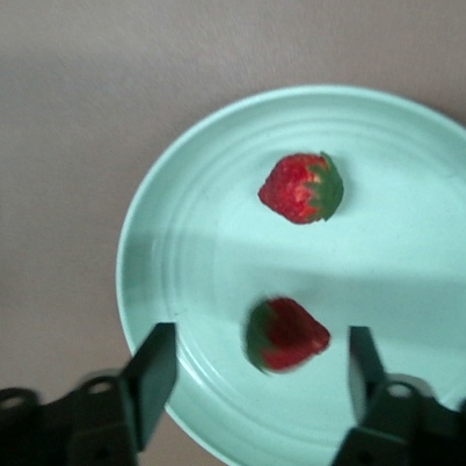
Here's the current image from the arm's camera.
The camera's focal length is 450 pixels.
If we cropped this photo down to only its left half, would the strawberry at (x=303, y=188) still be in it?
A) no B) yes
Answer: A
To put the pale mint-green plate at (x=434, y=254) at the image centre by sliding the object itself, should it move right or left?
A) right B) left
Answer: B
